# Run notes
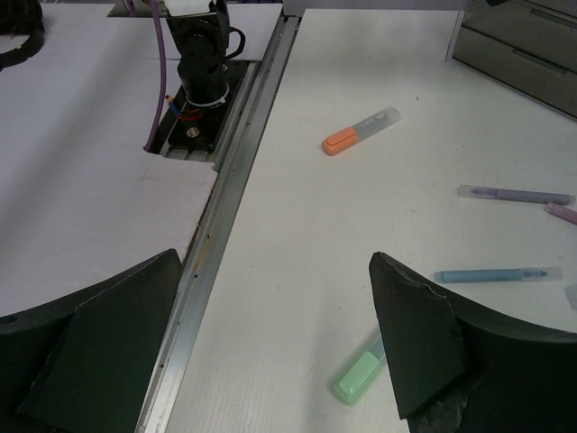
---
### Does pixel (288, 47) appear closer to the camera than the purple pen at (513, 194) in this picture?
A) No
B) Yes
A

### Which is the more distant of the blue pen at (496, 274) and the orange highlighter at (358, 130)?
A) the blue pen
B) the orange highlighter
B

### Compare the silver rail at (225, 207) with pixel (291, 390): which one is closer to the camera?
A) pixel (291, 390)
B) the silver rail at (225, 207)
A

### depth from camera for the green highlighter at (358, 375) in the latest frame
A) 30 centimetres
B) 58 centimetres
A

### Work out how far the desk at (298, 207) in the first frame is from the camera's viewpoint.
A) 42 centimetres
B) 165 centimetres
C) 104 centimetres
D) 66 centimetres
A

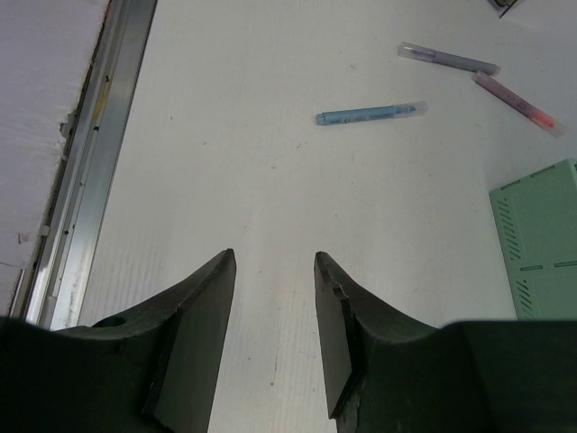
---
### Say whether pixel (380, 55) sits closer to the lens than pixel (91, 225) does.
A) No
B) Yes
A

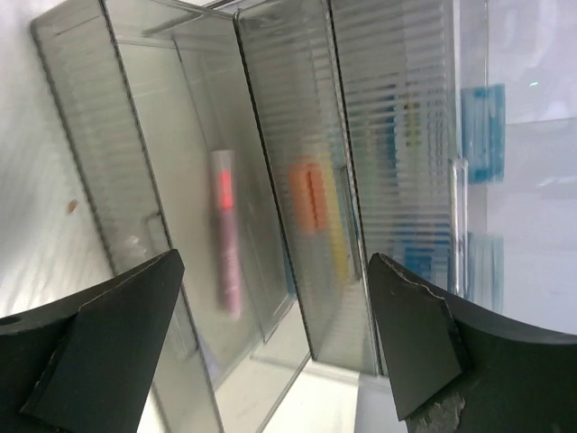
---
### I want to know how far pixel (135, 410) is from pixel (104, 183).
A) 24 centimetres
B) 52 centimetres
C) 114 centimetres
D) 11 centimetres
D

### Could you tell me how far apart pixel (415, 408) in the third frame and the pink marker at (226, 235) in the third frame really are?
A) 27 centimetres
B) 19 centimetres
B

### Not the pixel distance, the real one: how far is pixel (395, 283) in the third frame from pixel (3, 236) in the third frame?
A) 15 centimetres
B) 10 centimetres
A

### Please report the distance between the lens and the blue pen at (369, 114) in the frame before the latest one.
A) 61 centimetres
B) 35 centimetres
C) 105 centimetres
B

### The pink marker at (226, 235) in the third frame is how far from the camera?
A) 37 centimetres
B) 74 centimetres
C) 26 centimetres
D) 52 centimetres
C

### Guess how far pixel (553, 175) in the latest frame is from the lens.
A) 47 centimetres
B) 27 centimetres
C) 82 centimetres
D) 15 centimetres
A

